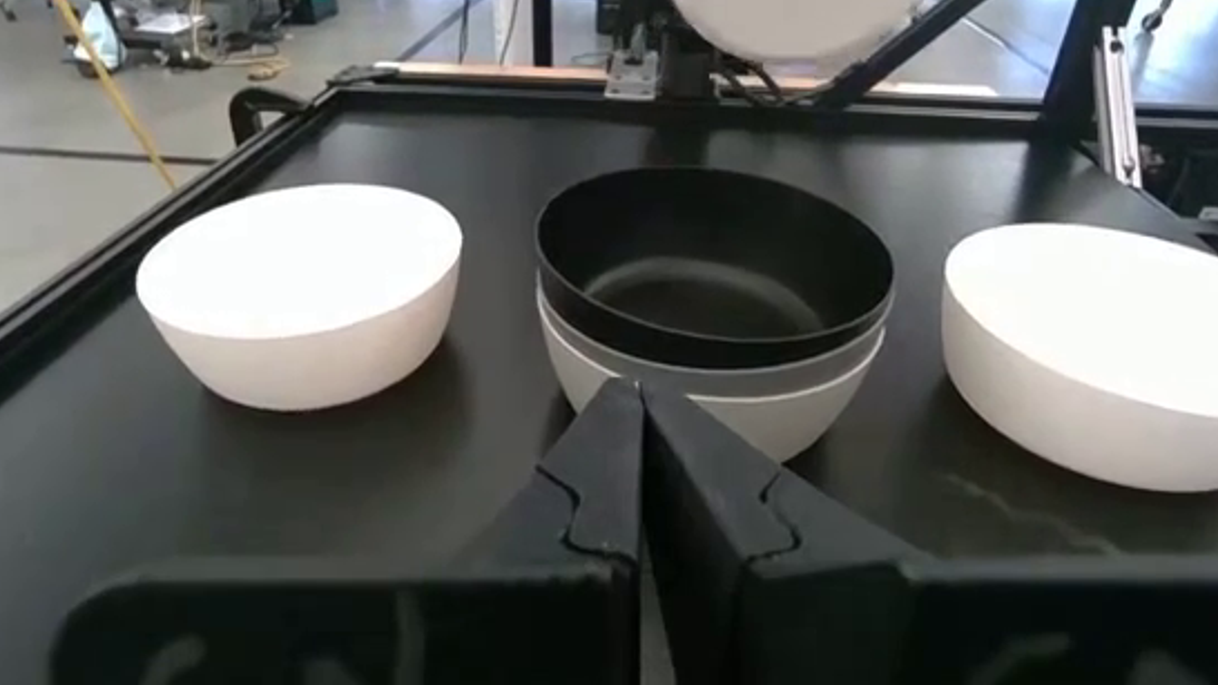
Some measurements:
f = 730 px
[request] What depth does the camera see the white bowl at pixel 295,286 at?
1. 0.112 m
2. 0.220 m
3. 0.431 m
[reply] 3
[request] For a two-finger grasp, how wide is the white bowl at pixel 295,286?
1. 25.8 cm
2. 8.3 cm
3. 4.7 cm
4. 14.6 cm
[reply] 4
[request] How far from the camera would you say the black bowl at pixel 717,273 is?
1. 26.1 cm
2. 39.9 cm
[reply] 2
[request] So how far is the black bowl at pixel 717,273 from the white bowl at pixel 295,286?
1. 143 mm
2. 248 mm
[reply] 2
